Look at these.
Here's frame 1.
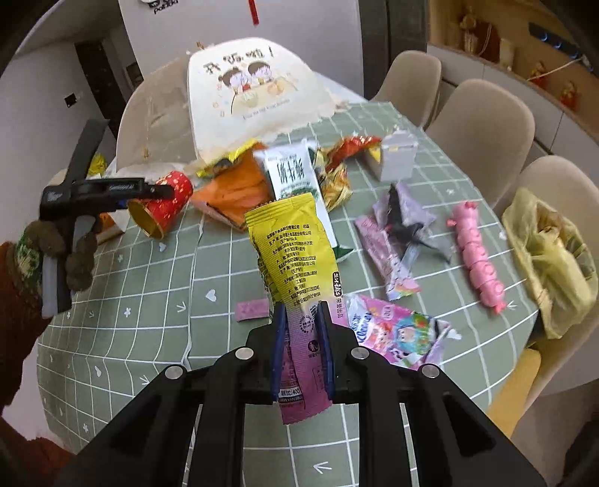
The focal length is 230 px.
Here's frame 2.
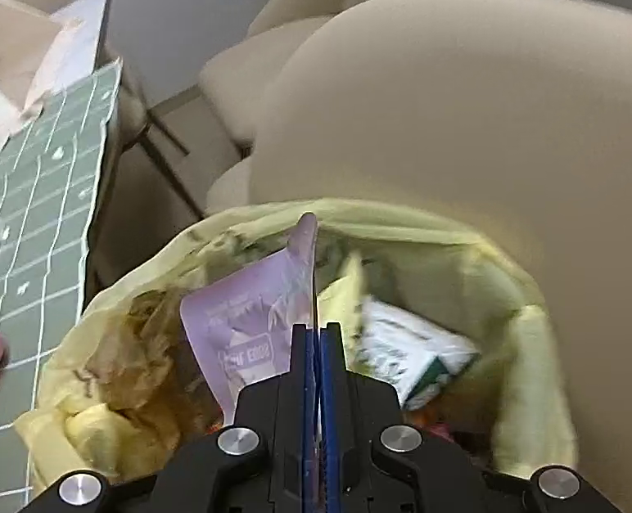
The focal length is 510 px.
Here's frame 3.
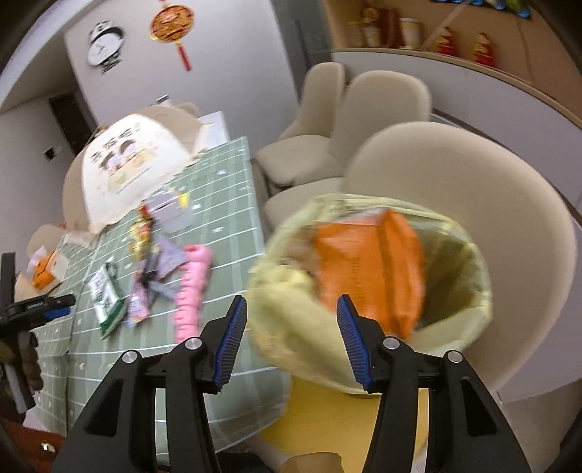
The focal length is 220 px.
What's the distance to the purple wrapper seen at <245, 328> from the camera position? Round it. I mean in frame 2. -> 16 centimeters
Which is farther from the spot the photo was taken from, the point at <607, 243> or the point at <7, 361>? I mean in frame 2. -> the point at <7, 361>
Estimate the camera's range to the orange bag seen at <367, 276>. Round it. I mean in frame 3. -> 22 centimeters
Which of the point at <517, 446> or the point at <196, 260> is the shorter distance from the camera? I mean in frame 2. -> the point at <517, 446>
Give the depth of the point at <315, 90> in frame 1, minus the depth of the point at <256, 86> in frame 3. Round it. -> -116 centimeters
